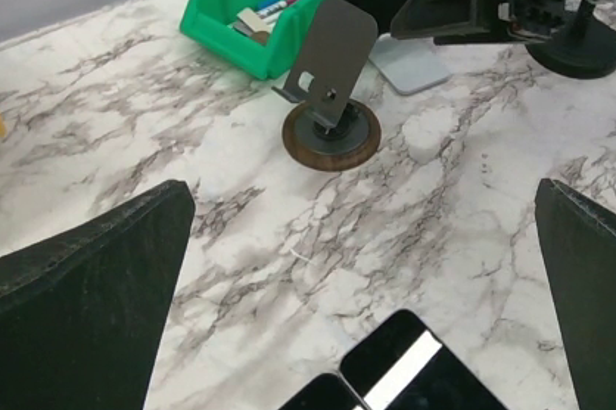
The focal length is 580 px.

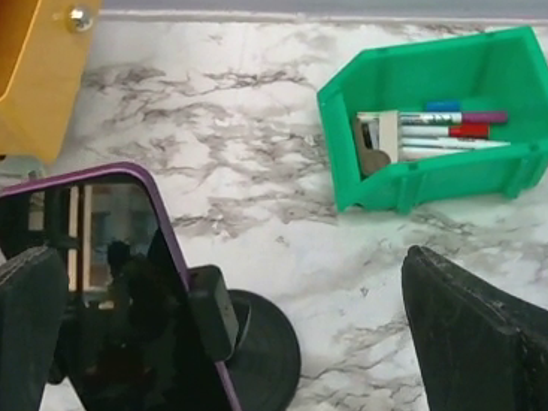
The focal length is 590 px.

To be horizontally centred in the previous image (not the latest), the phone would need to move left.
